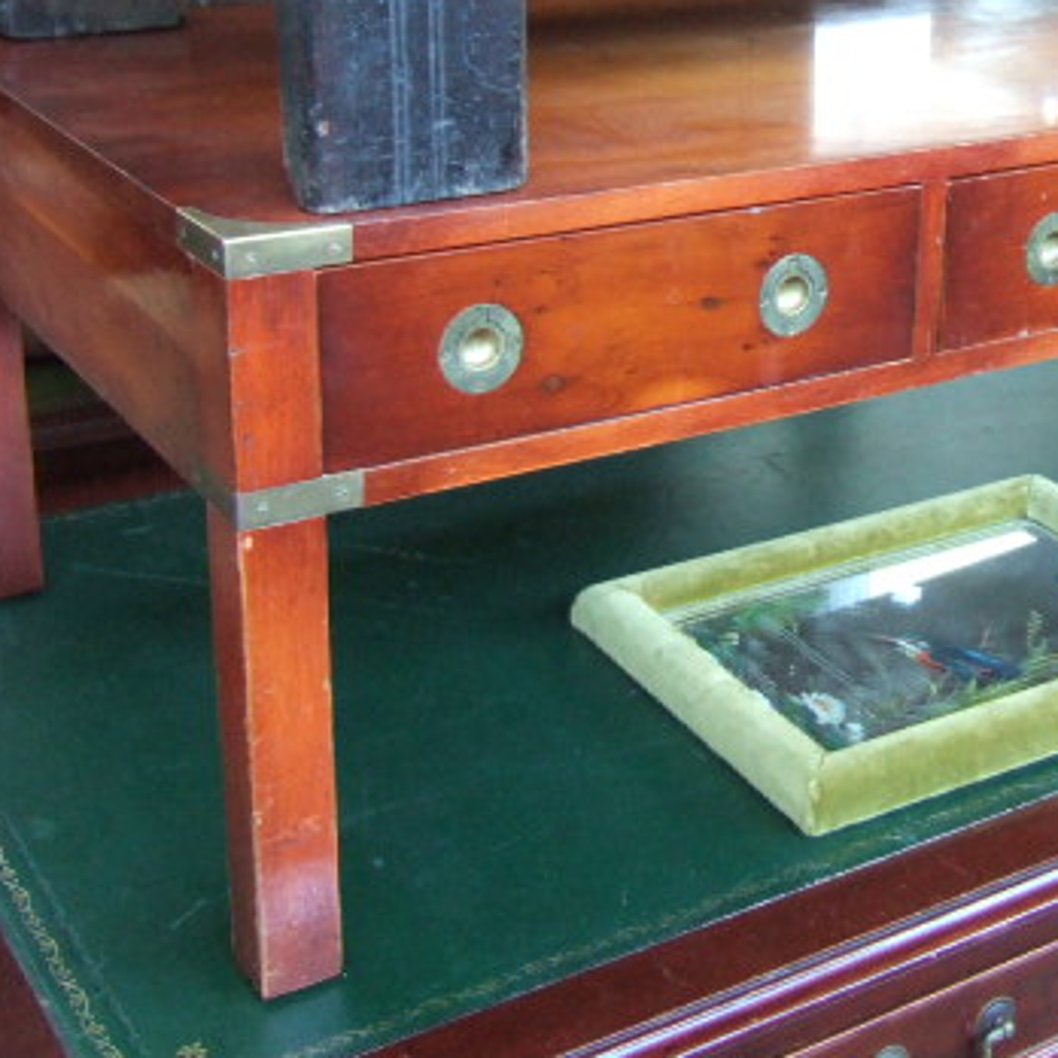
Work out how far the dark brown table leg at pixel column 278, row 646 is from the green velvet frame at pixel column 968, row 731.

roughly 53 centimetres

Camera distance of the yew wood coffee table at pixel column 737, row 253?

roughly 188 centimetres

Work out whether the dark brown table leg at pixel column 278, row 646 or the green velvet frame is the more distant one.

the green velvet frame

